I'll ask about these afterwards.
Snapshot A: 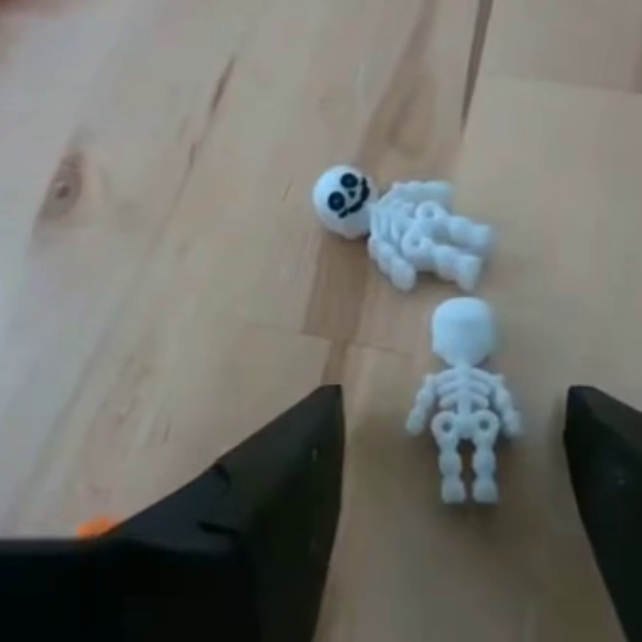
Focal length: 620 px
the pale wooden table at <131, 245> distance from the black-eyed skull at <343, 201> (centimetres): 4.8
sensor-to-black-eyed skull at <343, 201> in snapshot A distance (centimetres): 11.5
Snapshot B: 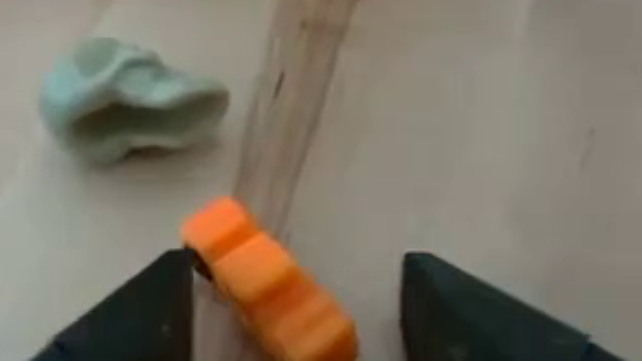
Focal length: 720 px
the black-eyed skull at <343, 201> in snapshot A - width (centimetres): 1.0
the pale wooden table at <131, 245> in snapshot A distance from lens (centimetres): 12.9
